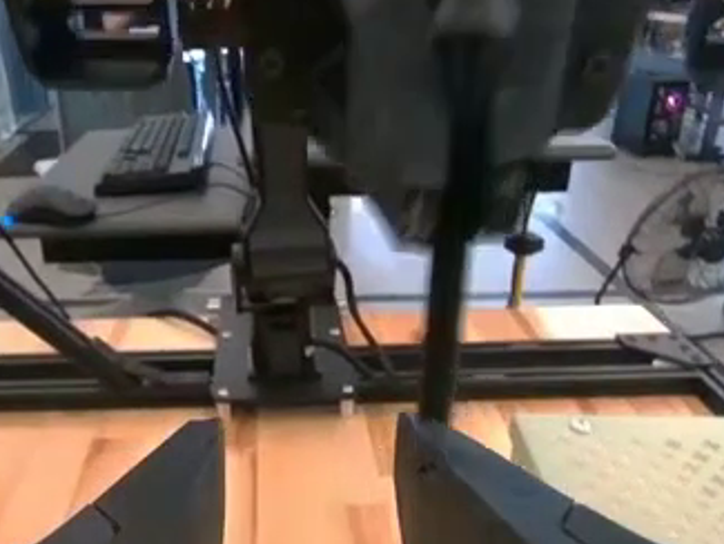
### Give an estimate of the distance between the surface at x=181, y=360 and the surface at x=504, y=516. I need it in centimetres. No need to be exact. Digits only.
62

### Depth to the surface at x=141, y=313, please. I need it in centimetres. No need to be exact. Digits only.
81

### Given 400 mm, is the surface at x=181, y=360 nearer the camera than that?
No

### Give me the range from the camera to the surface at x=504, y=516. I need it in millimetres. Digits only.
74

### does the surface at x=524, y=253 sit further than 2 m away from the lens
No

